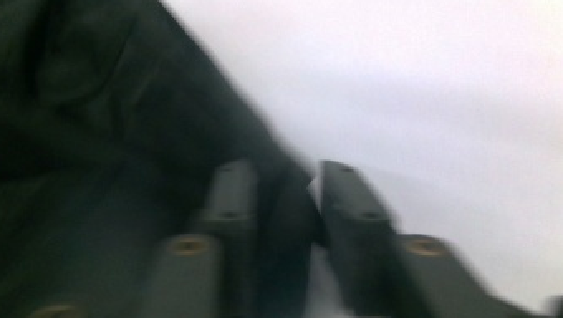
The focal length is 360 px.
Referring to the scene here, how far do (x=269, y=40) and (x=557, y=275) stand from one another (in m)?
0.149

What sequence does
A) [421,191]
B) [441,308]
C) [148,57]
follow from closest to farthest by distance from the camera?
[441,308] → [421,191] → [148,57]

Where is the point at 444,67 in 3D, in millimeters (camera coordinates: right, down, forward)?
(70, -40, 162)

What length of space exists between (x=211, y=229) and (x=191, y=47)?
5.19 inches

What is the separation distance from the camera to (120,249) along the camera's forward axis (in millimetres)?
126

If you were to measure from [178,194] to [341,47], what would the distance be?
0.338 ft

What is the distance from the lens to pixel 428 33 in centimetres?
17.3

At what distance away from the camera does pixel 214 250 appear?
68mm

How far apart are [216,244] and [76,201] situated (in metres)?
0.110

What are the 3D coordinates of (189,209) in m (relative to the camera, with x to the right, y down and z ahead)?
(-0.038, 0.021, 0.144)

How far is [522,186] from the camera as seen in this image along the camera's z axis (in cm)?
13.2

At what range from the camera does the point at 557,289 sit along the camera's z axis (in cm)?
11.8

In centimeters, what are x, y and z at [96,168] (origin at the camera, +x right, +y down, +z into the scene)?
(-8.4, 0.4, 15.7)

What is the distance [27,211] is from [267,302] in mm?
120

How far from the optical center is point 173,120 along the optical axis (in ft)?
0.531

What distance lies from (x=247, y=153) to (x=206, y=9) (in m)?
0.107

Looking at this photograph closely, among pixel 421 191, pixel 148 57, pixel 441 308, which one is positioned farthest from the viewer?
pixel 148 57

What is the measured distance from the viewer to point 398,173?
141 mm

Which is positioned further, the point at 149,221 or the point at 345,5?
the point at 345,5

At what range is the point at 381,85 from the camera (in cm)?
16.1

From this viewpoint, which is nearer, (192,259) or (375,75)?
(192,259)

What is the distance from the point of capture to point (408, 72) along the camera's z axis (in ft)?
0.534

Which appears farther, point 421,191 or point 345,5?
point 345,5
